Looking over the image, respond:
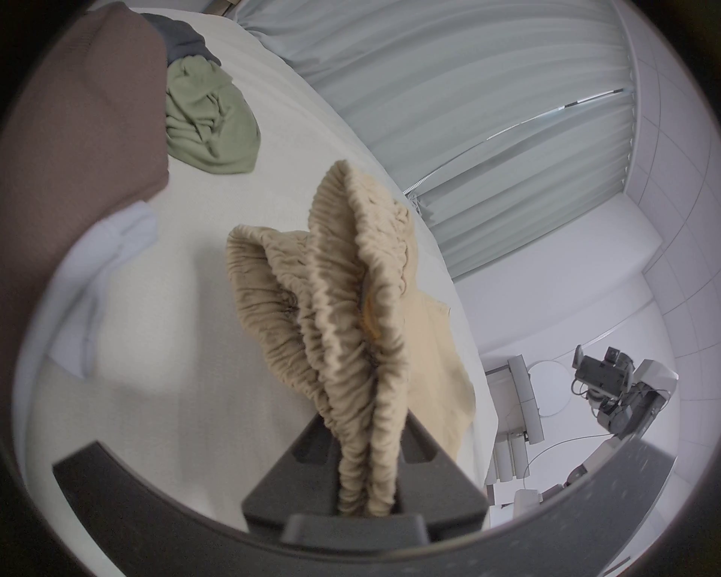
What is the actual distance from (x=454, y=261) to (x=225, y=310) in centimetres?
207.2

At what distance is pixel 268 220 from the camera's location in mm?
143

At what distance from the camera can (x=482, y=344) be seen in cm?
184.2

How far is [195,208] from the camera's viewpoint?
9.4 cm

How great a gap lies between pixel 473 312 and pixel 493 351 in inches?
26.46

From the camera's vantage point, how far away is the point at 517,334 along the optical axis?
1.669m

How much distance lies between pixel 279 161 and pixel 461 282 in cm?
226.8

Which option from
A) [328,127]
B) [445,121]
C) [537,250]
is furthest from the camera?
[537,250]

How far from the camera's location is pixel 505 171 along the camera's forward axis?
1.033 metres

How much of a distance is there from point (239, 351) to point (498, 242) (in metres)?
2.185

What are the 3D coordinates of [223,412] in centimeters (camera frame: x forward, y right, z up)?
(6.9, -6.3, -5.7)

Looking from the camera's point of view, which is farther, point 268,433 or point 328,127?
point 328,127

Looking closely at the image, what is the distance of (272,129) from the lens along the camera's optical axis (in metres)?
0.197

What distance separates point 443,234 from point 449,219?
16.9 cm

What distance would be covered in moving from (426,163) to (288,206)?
48.91 inches

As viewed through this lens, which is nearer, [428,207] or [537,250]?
[428,207]

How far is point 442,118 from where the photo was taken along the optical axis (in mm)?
814

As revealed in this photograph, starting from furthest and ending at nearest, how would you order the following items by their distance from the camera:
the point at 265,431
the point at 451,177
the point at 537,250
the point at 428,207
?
the point at 537,250 > the point at 428,207 > the point at 451,177 > the point at 265,431

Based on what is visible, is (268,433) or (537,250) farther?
(537,250)

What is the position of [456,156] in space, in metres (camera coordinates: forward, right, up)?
(1.005, 0.608, 0.834)

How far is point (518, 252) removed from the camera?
1.745 meters

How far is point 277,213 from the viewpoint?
154 mm

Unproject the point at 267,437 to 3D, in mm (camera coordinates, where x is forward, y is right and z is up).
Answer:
(79, -47, -76)
